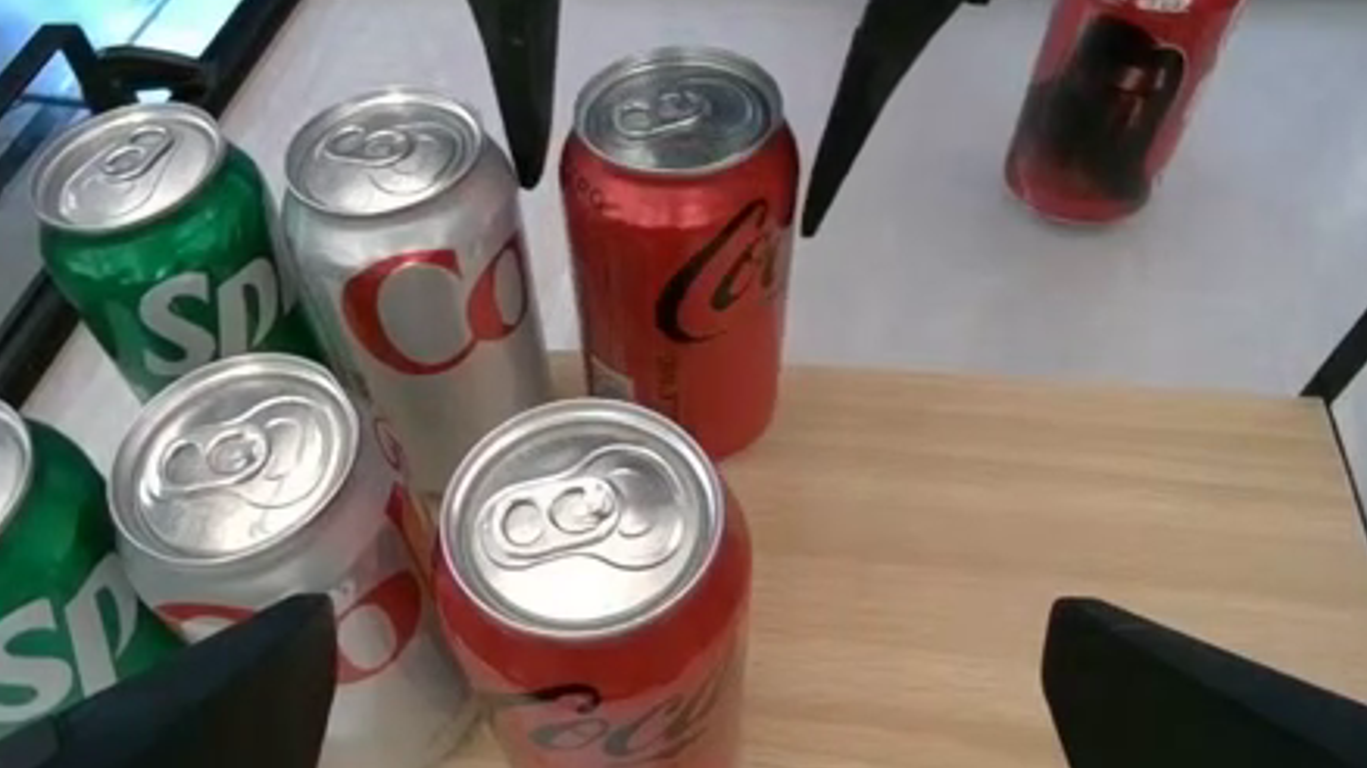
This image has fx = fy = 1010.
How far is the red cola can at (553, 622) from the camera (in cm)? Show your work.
Physical size ≈ 5.7 cm
Endpoints: (444, 622), (744, 622)
Apparent size = 744 − 444 = 300 px
Distance from the camera = focal length × physical size / apparent size = 1010 × 5.7 / 300 = 19.2 cm
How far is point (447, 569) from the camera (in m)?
0.194
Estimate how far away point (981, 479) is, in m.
0.333
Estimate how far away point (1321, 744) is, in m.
0.070
